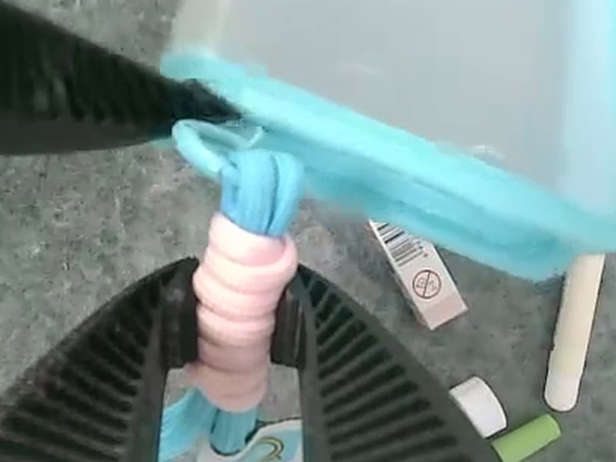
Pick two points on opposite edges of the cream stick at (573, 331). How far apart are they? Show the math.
Physical size ≈ 1.4 cm
Edges: (554, 328), (591, 335)
Apparent size = √((591 - 554)² + (335 - 328)²) = 38 px
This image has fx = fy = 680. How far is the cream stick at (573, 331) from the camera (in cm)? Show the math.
Depth = focal length × physical size / apparent size = 680 × 1.4 / 38 = 25.1 cm
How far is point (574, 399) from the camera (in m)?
0.258
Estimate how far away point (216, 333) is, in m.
0.122
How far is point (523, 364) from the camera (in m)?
0.257
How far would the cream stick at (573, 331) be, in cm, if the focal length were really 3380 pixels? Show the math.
Depth = focal length × physical size / apparent size = 3380 × 1.4 / 38 = 124.5 cm
